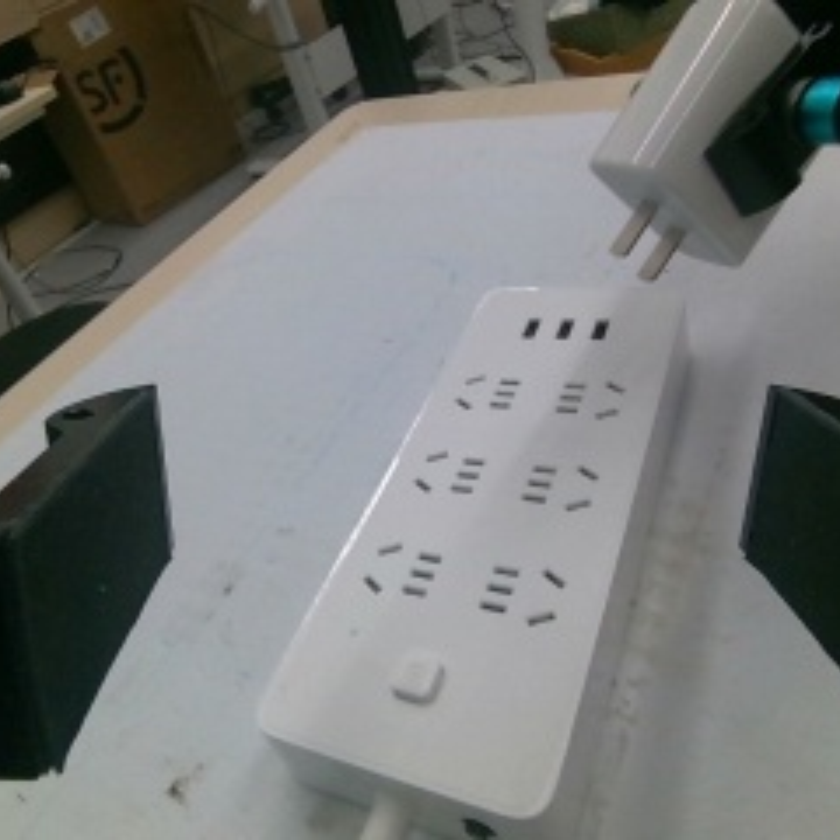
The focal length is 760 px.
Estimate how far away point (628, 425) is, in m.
0.257
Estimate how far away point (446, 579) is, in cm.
23.0
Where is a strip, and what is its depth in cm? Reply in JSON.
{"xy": [505, 540], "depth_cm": 23.5}
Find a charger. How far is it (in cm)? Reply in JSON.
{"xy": [698, 120], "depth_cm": 18.2}
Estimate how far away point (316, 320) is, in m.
0.427
